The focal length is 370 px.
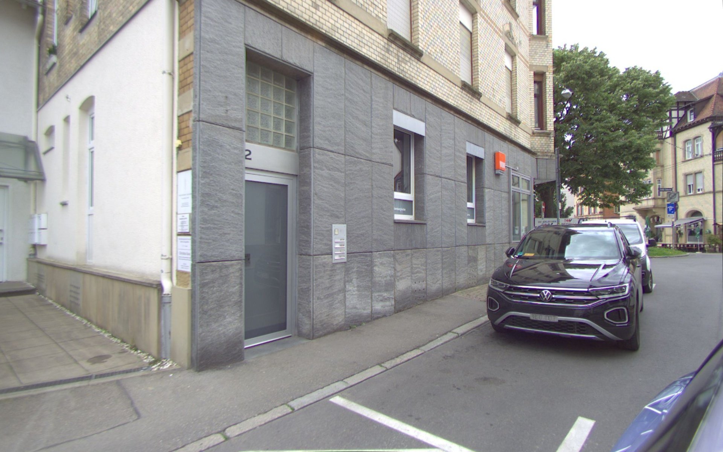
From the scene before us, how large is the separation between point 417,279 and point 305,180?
308 centimetres

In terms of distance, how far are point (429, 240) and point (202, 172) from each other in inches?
185

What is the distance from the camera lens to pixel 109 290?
526 centimetres

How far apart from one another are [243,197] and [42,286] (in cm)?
639

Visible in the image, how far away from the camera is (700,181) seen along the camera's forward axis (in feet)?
116

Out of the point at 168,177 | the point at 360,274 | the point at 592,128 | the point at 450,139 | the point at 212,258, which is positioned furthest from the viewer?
the point at 592,128

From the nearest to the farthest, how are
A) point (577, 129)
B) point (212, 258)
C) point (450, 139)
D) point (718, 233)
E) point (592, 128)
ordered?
point (212, 258) < point (450, 139) < point (592, 128) < point (577, 129) < point (718, 233)

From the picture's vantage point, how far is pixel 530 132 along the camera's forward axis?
13.0 meters

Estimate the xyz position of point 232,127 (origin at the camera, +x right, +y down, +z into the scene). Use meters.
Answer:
(-1.39, -1.02, 4.20)

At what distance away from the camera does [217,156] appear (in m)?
4.05

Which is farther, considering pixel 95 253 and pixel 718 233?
pixel 718 233

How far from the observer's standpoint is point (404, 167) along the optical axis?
7.72 meters

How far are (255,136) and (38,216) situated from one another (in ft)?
23.0

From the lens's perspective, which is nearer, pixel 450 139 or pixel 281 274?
pixel 281 274

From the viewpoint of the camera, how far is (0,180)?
28.7ft

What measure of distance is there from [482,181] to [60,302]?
377 inches

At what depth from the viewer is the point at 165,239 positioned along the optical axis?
4.23m

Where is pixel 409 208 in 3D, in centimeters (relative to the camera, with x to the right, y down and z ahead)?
(107, -26, 756)

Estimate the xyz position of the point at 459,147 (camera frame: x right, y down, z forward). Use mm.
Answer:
(2358, -1617, 8524)

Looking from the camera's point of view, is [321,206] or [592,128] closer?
[321,206]

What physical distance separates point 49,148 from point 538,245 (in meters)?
10.4

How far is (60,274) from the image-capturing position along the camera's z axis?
7.02 meters

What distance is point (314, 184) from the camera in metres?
5.18
